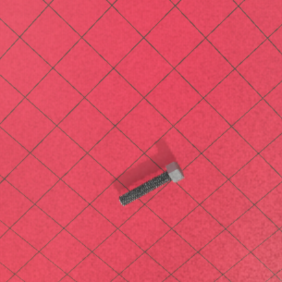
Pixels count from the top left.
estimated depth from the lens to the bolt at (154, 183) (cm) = 25.4
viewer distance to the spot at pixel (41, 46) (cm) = 23.9
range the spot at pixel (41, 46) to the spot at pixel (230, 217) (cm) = 13.1
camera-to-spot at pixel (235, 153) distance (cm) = 25.4
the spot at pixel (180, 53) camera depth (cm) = 23.8
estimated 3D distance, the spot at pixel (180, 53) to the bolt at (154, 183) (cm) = 6.6
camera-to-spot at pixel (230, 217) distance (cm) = 26.7
